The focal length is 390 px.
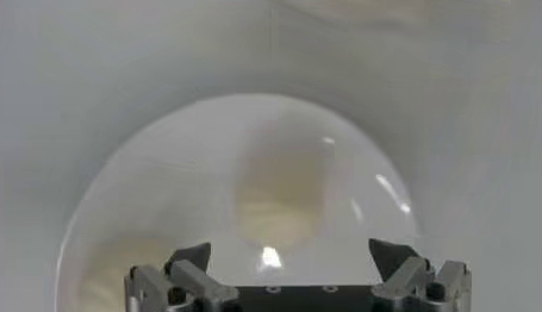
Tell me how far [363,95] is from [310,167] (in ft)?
0.298

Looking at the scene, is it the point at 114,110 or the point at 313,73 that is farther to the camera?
the point at 313,73

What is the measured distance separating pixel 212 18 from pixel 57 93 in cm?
14.1

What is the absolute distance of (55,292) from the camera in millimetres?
295

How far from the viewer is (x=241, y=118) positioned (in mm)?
326

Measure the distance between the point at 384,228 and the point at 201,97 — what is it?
0.206 meters

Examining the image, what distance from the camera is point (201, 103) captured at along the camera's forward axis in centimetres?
31.2

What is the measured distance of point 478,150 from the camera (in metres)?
0.415

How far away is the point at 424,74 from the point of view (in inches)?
15.62

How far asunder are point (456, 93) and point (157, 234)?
1.070ft

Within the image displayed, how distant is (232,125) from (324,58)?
0.113 metres

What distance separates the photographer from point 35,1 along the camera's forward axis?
0.307 meters

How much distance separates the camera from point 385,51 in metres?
0.385

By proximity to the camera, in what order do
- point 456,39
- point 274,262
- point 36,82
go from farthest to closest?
point 456,39, point 274,262, point 36,82

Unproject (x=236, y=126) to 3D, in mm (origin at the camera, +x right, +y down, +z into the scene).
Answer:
(-29, -24, 328)

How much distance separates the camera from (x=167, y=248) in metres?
0.328

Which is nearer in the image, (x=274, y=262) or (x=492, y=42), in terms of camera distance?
(x=274, y=262)

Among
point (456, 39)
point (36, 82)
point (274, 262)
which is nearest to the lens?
point (36, 82)

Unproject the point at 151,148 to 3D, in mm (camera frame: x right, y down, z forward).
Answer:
(-94, -6, 311)

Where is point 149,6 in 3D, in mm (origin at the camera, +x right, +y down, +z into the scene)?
(-101, -125, 328)

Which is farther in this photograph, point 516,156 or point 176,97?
point 516,156

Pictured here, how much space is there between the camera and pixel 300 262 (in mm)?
358

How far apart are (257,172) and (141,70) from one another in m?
0.129
